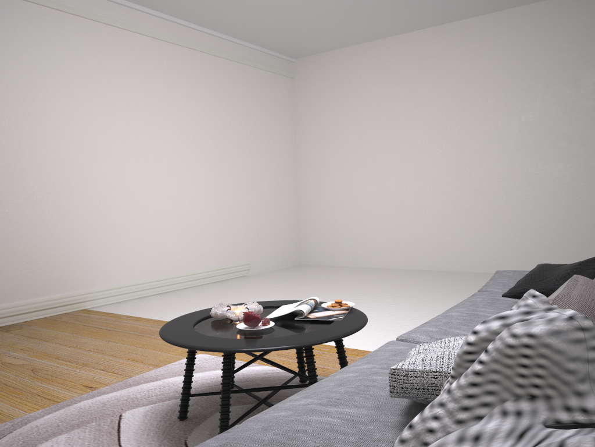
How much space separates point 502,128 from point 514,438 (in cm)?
635

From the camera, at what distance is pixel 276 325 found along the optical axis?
2296mm

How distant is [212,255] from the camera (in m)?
6.59

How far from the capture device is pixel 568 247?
19.7 feet

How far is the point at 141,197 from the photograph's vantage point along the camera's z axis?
571cm

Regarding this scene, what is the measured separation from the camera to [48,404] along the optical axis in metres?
2.62

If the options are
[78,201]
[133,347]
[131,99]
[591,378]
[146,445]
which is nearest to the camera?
[591,378]

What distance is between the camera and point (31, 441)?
2.18m

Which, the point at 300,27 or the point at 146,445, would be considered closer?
the point at 146,445

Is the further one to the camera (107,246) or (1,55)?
(107,246)

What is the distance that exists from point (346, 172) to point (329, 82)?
1.37 meters

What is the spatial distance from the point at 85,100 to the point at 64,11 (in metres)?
0.85

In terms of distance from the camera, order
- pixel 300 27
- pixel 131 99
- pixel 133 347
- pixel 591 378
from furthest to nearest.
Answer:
pixel 300 27 → pixel 131 99 → pixel 133 347 → pixel 591 378

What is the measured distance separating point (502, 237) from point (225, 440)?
5.82m

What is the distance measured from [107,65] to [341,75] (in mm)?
3407

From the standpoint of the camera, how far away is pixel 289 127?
7950 millimetres

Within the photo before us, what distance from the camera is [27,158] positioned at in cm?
470

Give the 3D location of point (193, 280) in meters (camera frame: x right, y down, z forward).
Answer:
(-1.52, 0.69, 6.30)

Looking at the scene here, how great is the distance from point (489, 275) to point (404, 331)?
288 cm

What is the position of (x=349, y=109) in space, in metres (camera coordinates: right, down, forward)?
(0.46, -1.67, 7.53)

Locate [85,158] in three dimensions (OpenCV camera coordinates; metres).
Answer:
(-2.34, -0.66, 5.16)

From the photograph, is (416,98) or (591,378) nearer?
(591,378)

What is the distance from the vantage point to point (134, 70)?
18.5 feet
